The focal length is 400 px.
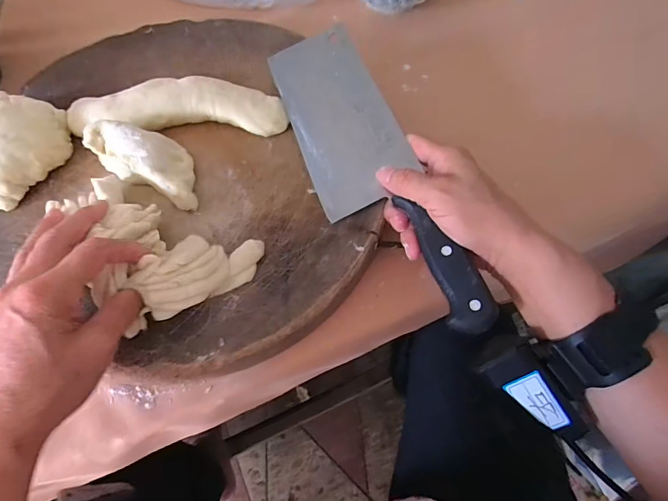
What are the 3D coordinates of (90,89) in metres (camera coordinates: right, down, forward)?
(-0.227, -0.150, 0.372)

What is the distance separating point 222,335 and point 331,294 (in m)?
0.08

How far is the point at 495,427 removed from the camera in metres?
0.39

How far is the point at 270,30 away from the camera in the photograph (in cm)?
40.6

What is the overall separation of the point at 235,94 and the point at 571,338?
319 mm

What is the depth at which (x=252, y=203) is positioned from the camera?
0.32 m

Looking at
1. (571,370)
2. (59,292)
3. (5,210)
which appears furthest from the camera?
(5,210)

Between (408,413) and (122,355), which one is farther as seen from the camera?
(408,413)

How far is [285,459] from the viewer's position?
90.1 cm

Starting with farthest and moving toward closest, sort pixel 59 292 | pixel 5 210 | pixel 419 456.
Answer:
pixel 419 456 > pixel 5 210 > pixel 59 292

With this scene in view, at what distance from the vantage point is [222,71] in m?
0.38

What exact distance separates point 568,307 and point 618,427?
8.1cm

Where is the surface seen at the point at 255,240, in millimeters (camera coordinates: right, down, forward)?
(-58, -7, 296)

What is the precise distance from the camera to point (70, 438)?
0.914 ft

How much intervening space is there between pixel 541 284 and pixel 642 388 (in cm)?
7.9

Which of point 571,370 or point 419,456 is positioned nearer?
point 571,370

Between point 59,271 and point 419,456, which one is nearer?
point 59,271

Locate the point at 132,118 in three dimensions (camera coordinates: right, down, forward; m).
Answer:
(-0.168, -0.110, 0.333)

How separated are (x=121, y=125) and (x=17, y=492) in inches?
9.69

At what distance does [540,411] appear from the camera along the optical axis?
0.857 feet

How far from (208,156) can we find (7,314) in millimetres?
183

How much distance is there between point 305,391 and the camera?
3.128 feet

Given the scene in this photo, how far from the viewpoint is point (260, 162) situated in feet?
1.10
